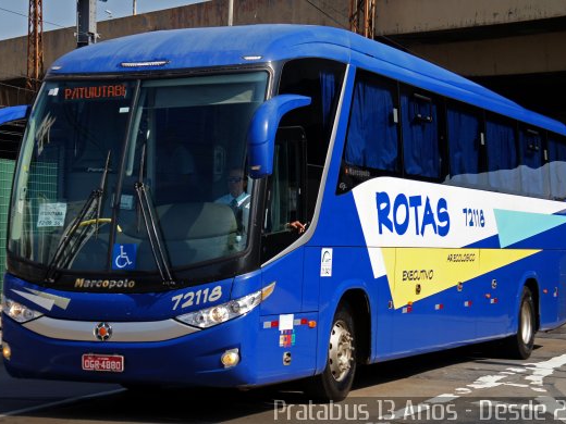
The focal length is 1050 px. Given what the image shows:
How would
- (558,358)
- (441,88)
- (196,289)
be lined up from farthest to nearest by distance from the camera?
(558,358) > (441,88) > (196,289)

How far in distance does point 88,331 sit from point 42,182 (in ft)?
5.15

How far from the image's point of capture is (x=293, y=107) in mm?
9511

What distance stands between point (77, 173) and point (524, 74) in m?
24.6

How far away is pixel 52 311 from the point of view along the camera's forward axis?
9333mm

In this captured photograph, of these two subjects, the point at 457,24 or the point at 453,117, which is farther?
the point at 457,24

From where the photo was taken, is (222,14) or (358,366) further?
(222,14)

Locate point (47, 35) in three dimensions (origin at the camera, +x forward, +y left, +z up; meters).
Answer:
(43.74, 9.83, 7.38)

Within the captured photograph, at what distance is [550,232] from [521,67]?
1483cm

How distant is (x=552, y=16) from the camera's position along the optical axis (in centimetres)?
2841

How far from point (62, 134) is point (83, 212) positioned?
89 cm

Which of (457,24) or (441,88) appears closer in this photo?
(441,88)

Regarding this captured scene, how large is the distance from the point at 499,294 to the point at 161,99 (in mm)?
7859

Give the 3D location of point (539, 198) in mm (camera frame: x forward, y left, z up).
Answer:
(17719, -4294, 228)

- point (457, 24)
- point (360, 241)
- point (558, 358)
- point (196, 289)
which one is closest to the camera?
point (196, 289)

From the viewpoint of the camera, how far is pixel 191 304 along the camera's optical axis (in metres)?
8.96

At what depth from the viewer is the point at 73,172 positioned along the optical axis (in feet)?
31.5

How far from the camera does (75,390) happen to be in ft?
38.4

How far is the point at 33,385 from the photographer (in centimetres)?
1209

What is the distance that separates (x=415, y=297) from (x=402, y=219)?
1056mm

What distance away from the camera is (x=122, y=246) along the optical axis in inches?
363

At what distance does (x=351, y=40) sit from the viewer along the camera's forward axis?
11280 mm

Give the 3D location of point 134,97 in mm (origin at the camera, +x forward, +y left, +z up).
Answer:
(9657, 1366, 1056)
